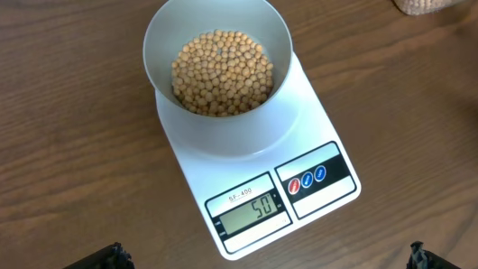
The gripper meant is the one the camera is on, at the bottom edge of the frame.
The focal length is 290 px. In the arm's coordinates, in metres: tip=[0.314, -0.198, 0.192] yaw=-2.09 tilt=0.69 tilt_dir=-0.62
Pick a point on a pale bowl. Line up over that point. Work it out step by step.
Pale bowl: pixel (220, 77)
Going straight down, the gripper lands at: (252, 243)
Error right in the picture ~ -0.034 m
Error up in the picture ~ 0.148 m
Picture right, in the arm's axes = (cos(yaw), sin(yaw)) = (cos(-2.09), sin(-2.09)) = (-0.496, -0.868)
Picture up, in the arm's axes = (-sin(yaw), cos(yaw)) = (0.868, -0.496)
Move = error right * picture right + error up * picture up = -0.034 * (-0.496, -0.868) + 0.148 * (0.868, -0.496) = (0.145, -0.044) m
Goal = tip + move = (0.314, -0.198) + (0.145, -0.044) = (0.459, -0.242) m
Distance to move = sqrt(0.145**2 + (-0.044)**2) = 0.152 m
Already lined up (within 0.02 m)? 0.152 >= 0.02, so no
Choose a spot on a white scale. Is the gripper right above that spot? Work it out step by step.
White scale: pixel (327, 203)
Going straight down, the gripper lands at: (252, 243)
Error right in the picture ~ 0.074 m
Error up in the picture ~ 0.039 m
Picture right, in the arm's axes = (cos(yaw), sin(yaw)) = (cos(-2.09), sin(-2.09)) = (-0.496, -0.868)
Picture up, in the arm's axes = (-sin(yaw), cos(yaw)) = (0.868, -0.496)
Move = error right * picture right + error up * picture up = 0.074 * (-0.496, -0.868) + 0.039 * (0.868, -0.496) = (-0.003, -0.084) m
Goal = tip + move = (0.314, -0.198) + (-0.003, -0.084) = (0.311, -0.282) m
Distance to move = sqrt((-0.003)**2 + (-0.084)**2) = 0.084 m
Lined up (within 0.02 m)? 0.084 >= 0.02, so no
